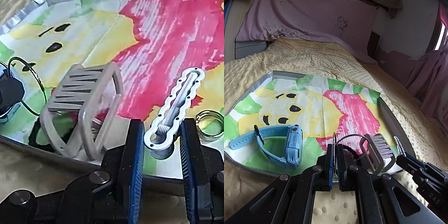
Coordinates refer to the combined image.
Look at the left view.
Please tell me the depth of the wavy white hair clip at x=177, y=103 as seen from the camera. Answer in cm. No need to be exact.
13 centimetres

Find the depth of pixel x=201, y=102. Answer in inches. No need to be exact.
7 inches

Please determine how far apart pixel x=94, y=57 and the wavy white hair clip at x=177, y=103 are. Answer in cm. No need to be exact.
15 centimetres

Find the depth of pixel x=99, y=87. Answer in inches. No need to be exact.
6 inches

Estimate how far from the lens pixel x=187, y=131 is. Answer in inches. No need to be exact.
4 inches

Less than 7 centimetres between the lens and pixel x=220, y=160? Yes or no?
No

